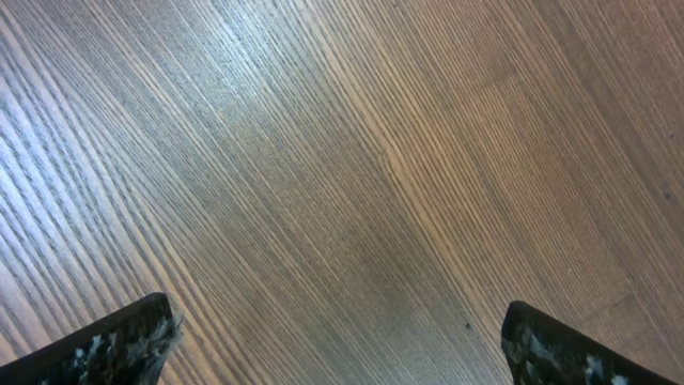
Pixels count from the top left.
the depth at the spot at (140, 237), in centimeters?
18.6 centimeters.
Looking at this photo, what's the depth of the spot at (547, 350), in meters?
0.076 meters.
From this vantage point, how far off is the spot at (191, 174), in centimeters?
18.8 centimeters.
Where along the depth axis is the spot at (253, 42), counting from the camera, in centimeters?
18.8 centimeters.
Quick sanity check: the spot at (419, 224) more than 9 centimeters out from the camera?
Yep.
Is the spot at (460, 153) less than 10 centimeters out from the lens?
Nope.
